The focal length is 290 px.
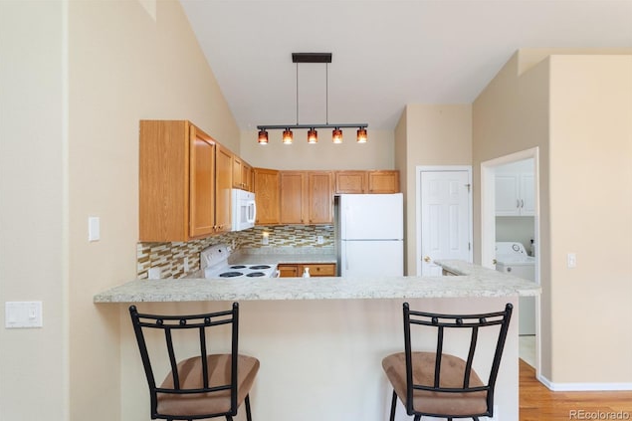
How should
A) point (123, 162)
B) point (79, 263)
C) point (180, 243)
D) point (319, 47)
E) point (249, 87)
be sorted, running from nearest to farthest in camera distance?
point (79, 263) < point (123, 162) < point (180, 243) < point (319, 47) < point (249, 87)

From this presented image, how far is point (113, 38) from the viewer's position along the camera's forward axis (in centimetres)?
161

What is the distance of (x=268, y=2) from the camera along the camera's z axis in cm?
249

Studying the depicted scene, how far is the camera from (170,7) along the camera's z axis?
2315mm

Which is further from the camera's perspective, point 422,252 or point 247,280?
point 422,252

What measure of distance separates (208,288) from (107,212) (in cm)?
69

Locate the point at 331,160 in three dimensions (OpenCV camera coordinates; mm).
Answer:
(247, -776, 4478)

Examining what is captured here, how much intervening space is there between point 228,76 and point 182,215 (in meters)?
2.22

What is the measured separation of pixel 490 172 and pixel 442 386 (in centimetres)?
292

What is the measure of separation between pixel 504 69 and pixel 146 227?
3754mm

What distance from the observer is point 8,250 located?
4.13ft

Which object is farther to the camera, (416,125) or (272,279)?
(416,125)

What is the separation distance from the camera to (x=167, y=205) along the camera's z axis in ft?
5.90

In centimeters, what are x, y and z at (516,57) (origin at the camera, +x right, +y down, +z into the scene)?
(203, -156, 292)

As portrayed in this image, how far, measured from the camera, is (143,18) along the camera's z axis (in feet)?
6.33

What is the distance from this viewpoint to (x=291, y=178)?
13.8ft

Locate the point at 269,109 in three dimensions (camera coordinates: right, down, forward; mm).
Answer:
(-648, -1390, 3972)

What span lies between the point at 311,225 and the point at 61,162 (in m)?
3.37

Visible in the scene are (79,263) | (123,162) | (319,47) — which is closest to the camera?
(79,263)

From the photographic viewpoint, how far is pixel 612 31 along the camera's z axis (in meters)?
2.71

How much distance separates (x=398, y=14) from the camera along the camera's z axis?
2592 mm

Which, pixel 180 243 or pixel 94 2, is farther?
pixel 180 243

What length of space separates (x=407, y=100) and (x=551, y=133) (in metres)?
1.72
